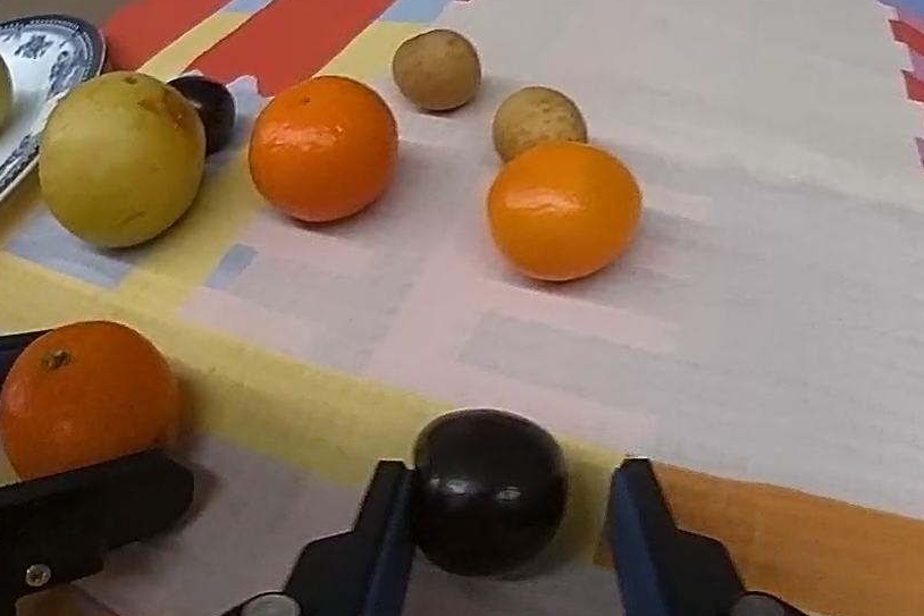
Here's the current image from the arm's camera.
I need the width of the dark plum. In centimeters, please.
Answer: 2.6 centimetres
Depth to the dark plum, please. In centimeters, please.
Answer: 10.9 centimetres
